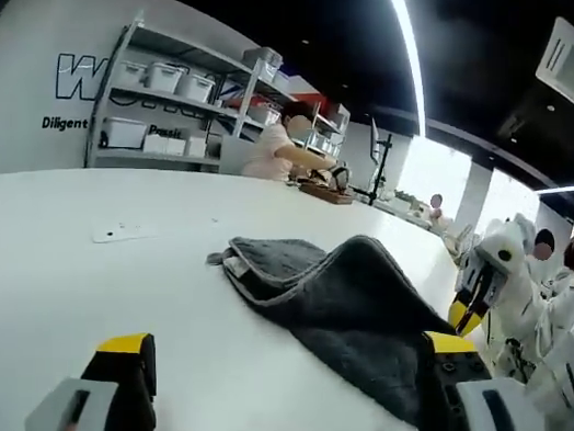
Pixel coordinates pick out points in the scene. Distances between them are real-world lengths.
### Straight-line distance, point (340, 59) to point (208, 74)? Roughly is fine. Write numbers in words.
Two hundred twelve centimetres

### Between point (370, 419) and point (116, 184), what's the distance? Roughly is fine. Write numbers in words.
Seventy-two centimetres

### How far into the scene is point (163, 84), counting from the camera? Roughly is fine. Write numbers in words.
One hundred fifty-seven centimetres

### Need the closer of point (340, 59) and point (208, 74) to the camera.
Point (208, 74)

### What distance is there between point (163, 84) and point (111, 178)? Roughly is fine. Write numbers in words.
One hundred fifty-three centimetres

